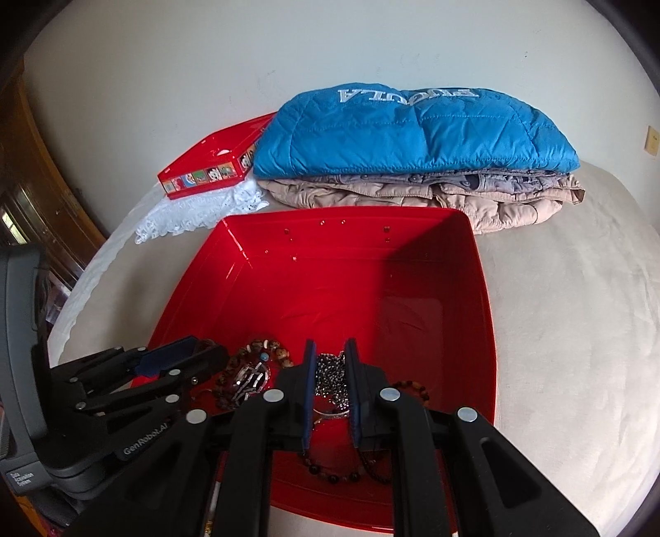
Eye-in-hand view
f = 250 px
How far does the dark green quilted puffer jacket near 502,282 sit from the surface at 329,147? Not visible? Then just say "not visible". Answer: not visible
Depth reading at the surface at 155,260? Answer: ~36.4 cm
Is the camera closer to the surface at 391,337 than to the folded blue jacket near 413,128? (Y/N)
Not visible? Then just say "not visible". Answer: Y
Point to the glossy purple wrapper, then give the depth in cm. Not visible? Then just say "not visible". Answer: not visible
